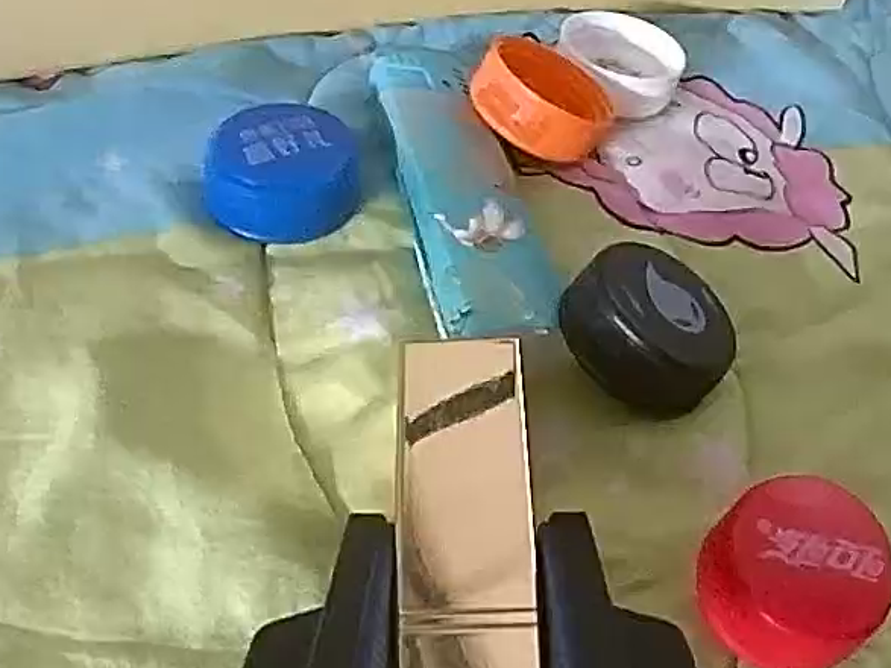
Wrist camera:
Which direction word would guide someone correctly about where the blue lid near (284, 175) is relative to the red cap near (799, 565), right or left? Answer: Left.
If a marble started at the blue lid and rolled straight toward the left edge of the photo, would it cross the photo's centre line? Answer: No.
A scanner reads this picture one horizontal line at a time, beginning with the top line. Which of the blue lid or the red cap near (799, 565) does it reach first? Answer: The blue lid.
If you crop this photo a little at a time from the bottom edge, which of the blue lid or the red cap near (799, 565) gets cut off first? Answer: The red cap.
